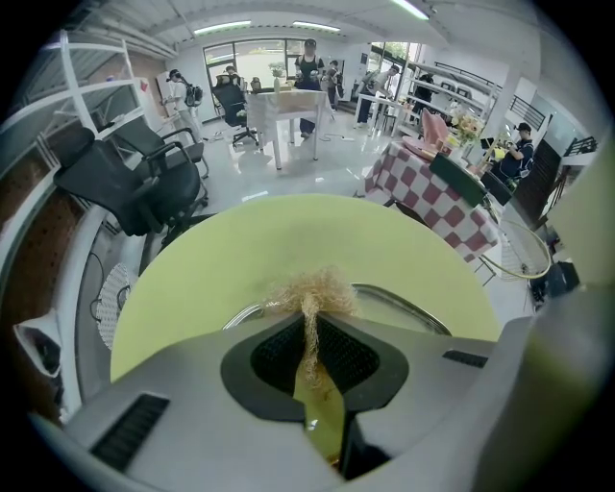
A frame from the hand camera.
**Can the camera see the scrubber right now? Return a boolean.**
True

**What's the camera's distance to the spot at pixel (380, 124)?**
2881mm.

**camera to the spot at pixel (413, 223) distance pls**
208mm.

